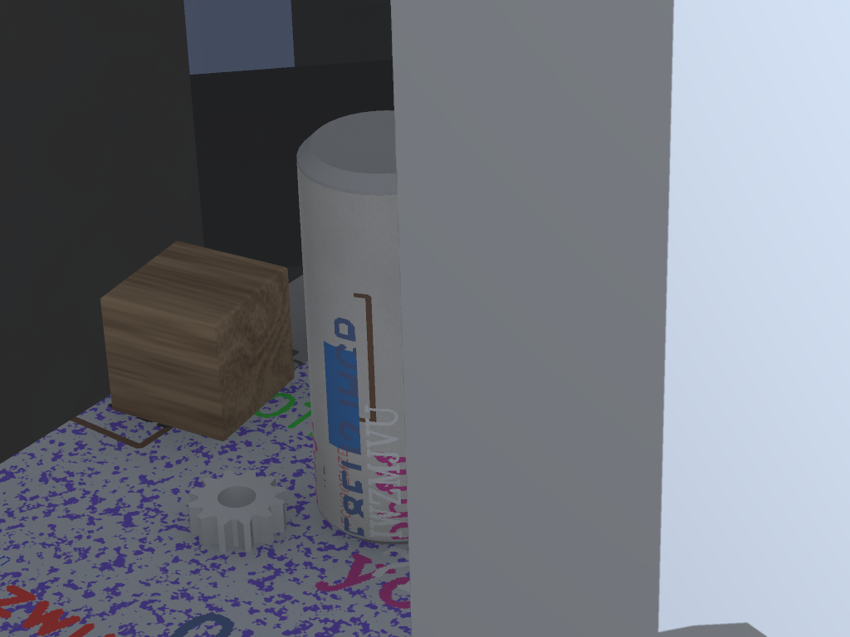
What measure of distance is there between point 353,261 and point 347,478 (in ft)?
0.263

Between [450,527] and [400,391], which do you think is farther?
[400,391]

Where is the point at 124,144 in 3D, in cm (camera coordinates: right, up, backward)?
(-17.9, 10.3, -131.3)

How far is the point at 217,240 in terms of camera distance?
1843 millimetres

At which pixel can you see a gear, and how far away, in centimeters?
[237,511], 71.8 centimeters

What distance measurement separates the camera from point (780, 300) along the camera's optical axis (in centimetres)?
48.9

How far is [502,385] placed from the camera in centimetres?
53.6

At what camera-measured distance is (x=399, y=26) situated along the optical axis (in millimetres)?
502

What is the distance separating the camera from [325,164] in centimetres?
65.9

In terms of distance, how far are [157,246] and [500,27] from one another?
0.894m

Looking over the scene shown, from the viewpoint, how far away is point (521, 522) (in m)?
0.554

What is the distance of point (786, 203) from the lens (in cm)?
47.7

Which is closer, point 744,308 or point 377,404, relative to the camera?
point 744,308

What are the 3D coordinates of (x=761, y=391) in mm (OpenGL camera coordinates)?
(76, -17, -502)

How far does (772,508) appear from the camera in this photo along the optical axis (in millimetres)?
516

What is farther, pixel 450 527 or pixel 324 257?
pixel 324 257

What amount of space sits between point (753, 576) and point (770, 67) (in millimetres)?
131

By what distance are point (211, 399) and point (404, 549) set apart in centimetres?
9.6
